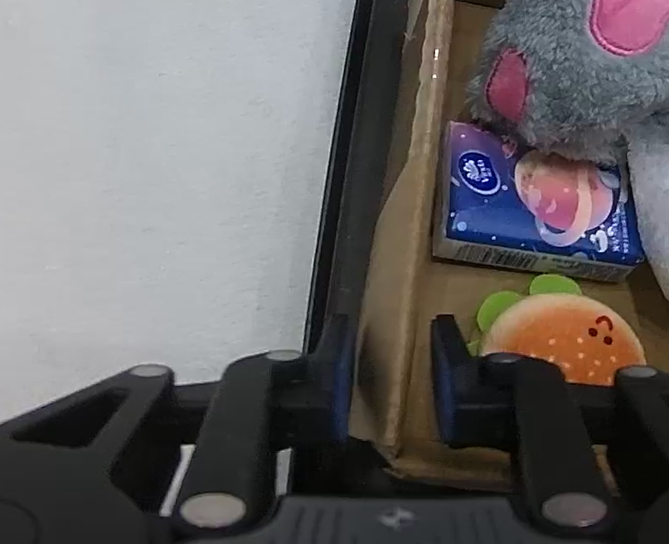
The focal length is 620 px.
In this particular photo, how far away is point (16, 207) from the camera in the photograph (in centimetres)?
23.4

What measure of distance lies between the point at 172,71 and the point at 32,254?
3.79 inches

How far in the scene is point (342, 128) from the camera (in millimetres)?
212

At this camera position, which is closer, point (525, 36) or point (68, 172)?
point (525, 36)

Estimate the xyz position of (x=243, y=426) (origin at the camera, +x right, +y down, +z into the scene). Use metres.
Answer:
(-0.013, 0.022, 0.084)

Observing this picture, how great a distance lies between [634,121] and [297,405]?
0.438 feet

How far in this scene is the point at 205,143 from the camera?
23.7 centimetres

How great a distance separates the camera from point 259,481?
72mm

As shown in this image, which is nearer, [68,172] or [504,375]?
[504,375]

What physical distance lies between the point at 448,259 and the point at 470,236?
0.021 metres

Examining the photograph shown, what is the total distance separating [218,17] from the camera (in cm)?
25.3

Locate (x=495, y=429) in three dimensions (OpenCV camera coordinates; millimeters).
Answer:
(26, 26, 97)

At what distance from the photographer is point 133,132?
0.788 ft

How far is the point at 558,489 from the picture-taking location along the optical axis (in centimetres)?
6.5

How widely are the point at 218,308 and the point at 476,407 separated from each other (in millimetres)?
140

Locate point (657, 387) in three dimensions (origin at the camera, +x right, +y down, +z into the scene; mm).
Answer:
(50, 20, 86)

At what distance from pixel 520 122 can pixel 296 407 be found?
121 mm

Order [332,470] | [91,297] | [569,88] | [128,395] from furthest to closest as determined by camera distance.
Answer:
[91,297] > [332,470] > [569,88] > [128,395]

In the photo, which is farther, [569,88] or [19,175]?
[19,175]

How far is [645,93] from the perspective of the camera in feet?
0.503

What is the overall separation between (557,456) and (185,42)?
0.235 m

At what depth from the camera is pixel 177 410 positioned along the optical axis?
0.098 metres

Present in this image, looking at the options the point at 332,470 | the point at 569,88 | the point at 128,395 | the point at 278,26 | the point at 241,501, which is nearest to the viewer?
the point at 241,501
